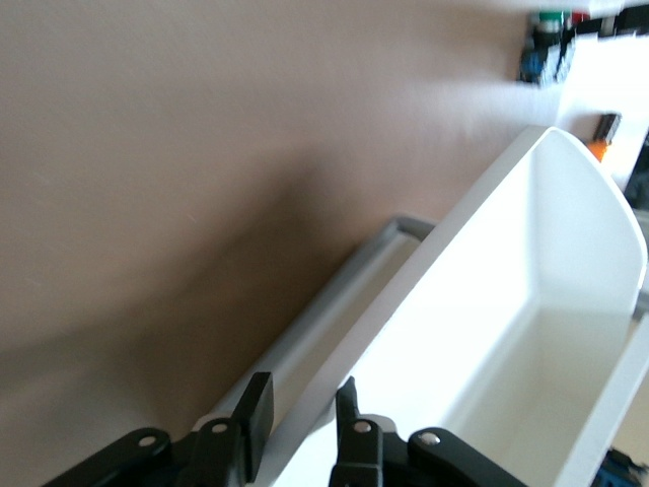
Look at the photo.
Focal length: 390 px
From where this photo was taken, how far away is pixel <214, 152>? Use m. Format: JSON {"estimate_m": 0.229}
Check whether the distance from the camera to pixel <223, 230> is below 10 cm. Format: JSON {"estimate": false}
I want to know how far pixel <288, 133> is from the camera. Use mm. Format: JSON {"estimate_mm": 261}
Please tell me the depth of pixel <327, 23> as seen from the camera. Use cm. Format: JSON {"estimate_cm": 25.1}
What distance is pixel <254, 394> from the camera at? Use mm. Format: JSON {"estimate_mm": 143}
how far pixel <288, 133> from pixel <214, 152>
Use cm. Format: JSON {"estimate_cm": 5.5}
